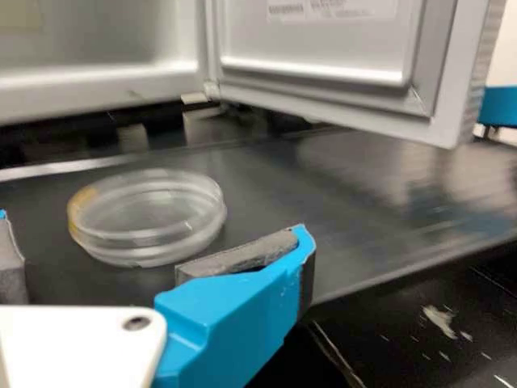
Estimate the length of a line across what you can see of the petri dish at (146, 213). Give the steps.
True span ≈ 9.4 cm
Opposite edges: (69, 232), (224, 204)
Span in pixels = sqrt((224 - 69)^2 + (232 - 204)^2) = 158 px
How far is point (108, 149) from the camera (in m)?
0.399
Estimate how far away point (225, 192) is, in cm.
29.6
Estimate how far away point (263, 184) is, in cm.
30.9
